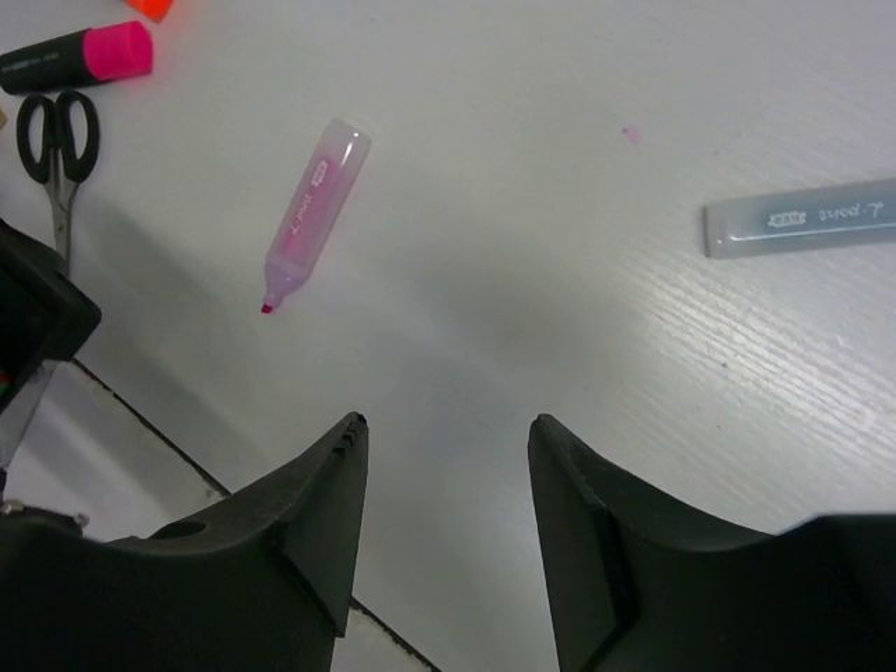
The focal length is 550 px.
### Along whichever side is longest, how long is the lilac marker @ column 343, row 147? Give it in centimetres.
~10 centimetres.

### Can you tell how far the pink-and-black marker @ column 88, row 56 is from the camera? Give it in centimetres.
~30 centimetres.

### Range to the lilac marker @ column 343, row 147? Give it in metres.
~0.27 metres.

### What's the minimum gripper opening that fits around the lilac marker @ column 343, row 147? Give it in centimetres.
~2 centimetres.

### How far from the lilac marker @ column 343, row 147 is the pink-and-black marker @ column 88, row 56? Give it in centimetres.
~16 centimetres.

